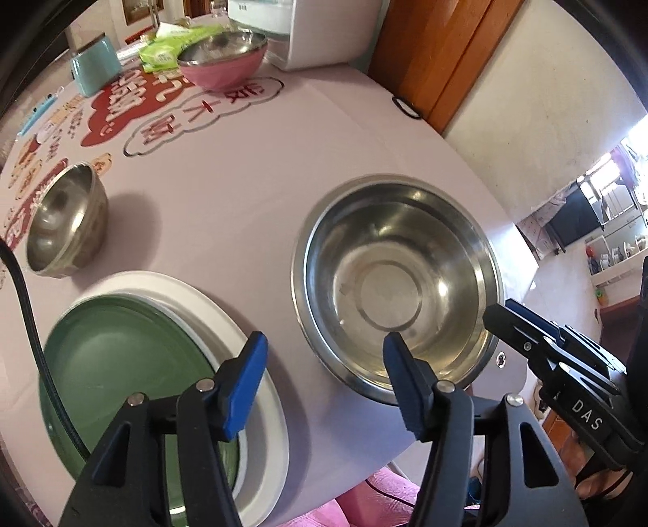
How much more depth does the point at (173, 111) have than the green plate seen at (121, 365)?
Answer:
About 0.104 metres
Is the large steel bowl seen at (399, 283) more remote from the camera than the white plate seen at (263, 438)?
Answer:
Yes
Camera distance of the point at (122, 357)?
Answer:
About 0.119 metres
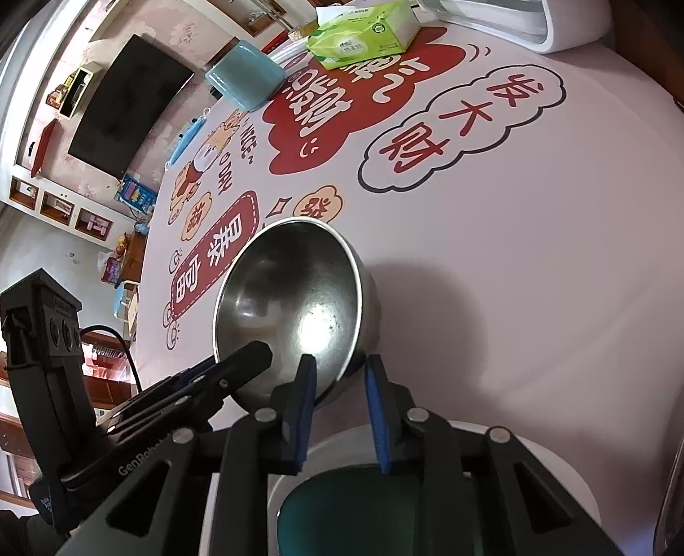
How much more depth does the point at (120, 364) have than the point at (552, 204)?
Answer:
About 2.479 metres
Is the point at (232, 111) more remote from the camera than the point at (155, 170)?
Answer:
No
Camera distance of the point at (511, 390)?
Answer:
About 0.114 metres
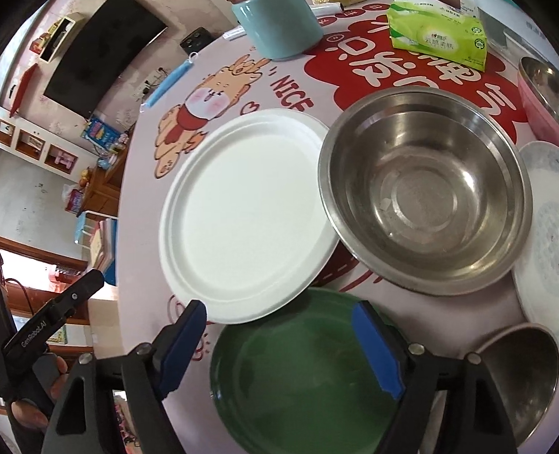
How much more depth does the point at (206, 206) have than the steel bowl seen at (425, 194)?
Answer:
About 0.098 metres
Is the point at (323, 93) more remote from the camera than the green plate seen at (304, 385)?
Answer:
Yes
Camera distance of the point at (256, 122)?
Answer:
About 0.236 metres
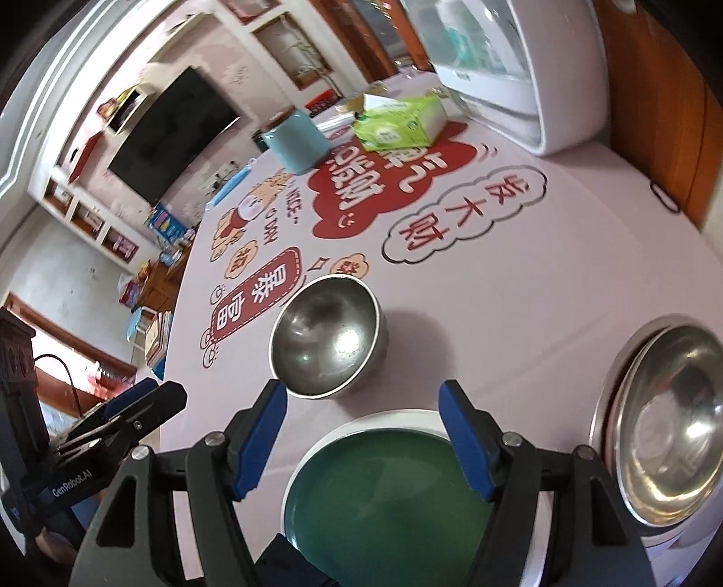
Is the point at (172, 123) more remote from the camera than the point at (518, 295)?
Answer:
Yes
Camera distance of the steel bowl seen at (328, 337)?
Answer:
About 0.247 metres
